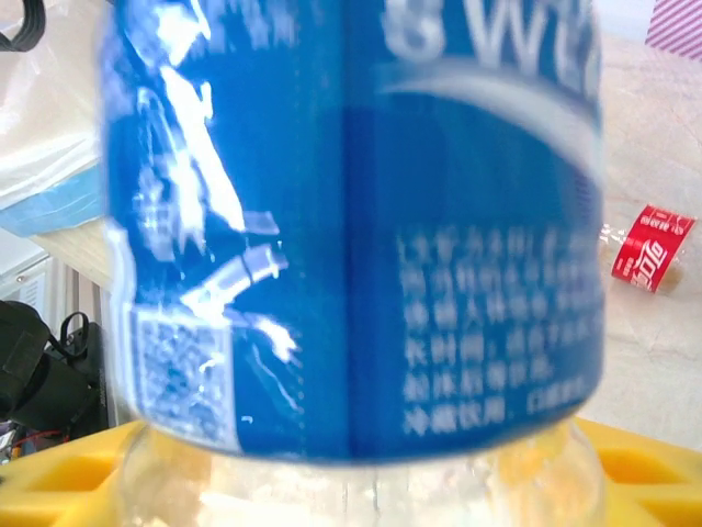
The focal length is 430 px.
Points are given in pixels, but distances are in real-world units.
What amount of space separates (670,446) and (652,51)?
0.610 metres

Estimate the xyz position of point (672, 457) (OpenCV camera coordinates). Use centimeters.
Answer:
(5.1, 3.0, 6.7)

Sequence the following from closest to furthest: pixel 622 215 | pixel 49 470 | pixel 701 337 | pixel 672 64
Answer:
pixel 49 470
pixel 701 337
pixel 622 215
pixel 672 64

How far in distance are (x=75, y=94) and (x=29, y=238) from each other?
0.113 meters

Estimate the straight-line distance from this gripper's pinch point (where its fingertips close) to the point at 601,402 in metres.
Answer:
0.280

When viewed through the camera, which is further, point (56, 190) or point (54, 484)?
point (56, 190)

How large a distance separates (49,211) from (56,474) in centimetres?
25.2

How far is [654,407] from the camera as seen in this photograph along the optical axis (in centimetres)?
28.8

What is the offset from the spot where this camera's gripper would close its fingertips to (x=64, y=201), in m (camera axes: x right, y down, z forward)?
(-0.175, -0.074, 0.170)

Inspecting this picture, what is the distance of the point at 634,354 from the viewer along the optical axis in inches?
12.29

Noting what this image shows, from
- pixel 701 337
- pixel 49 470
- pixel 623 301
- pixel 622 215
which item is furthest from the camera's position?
pixel 622 215

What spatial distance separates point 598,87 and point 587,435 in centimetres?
54.7

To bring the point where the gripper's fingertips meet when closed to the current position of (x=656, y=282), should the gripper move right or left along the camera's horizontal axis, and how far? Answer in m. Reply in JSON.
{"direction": "right", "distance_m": 0.220}

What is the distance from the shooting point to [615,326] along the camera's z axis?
328 mm

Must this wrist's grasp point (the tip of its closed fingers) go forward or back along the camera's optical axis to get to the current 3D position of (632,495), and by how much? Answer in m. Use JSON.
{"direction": "back", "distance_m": 0.036}

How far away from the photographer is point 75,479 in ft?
0.234

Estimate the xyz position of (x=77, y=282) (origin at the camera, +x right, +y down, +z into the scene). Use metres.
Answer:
(-0.364, 0.024, 0.580)

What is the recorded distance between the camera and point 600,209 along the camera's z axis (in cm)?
37.5

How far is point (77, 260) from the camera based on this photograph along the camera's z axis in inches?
12.52

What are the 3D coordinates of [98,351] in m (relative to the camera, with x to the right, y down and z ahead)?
(-0.279, 0.098, 0.482)

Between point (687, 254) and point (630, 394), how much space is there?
0.134m

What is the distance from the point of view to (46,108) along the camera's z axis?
0.812ft

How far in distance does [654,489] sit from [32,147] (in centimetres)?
31.0

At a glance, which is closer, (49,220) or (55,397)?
(49,220)

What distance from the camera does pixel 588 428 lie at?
0.077 m

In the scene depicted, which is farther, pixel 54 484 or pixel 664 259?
pixel 664 259

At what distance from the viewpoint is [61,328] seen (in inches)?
20.54
